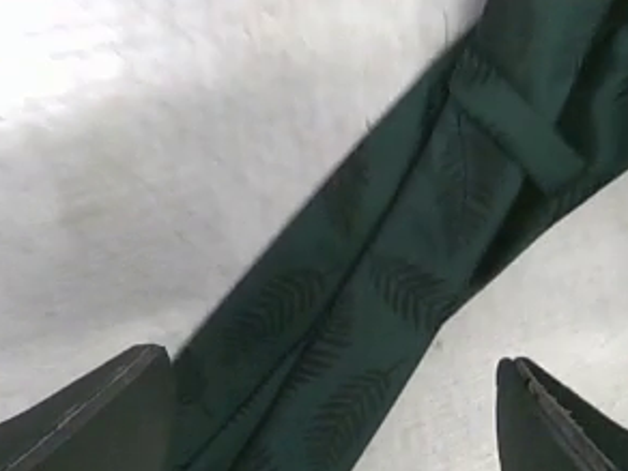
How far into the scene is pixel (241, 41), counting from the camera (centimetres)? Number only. 24.2
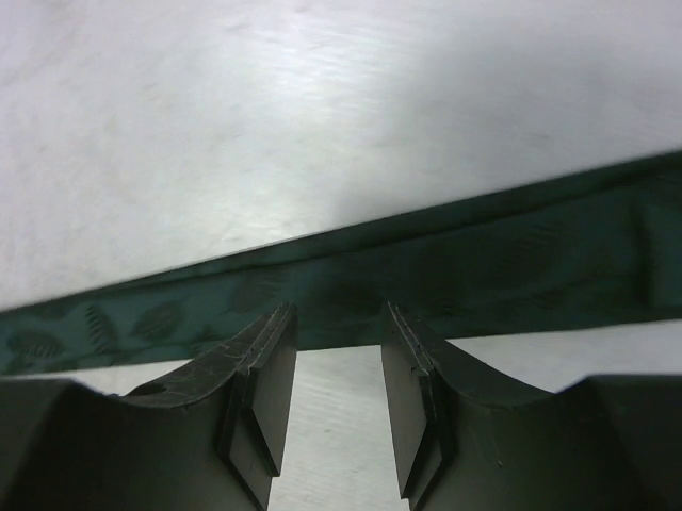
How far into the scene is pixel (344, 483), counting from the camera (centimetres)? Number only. 22.5
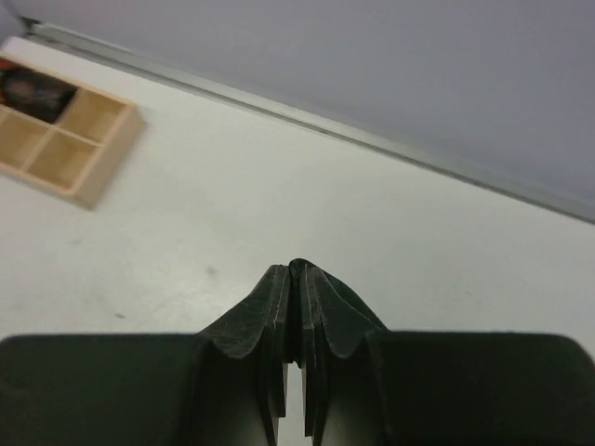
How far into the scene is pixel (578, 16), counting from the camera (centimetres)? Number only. 33.4
